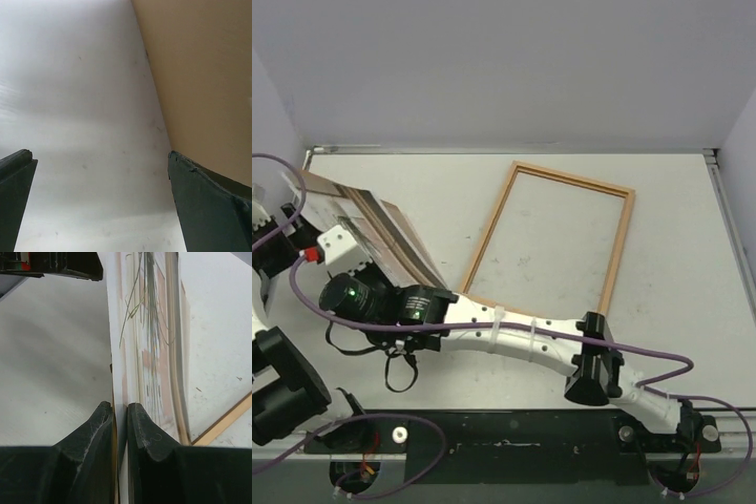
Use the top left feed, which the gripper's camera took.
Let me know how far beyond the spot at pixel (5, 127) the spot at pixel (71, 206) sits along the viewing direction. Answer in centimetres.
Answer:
5.4
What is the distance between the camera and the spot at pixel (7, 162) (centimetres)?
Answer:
10.8
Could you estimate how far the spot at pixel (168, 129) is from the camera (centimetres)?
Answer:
40.2
